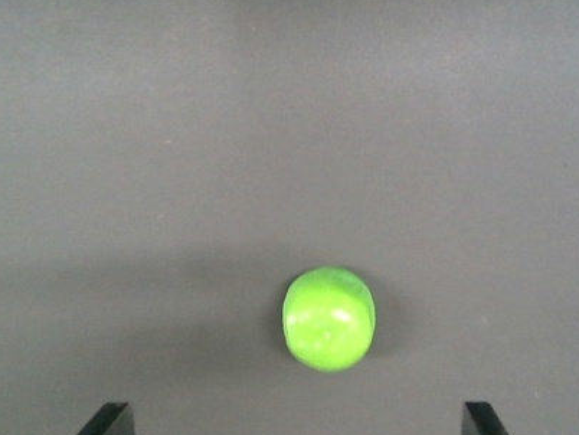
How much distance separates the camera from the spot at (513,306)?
46 cm
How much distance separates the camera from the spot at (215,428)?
50 cm
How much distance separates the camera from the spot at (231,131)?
46 cm
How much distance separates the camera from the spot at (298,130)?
45 cm
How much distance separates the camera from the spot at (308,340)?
41 cm
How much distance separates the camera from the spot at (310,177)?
46 cm
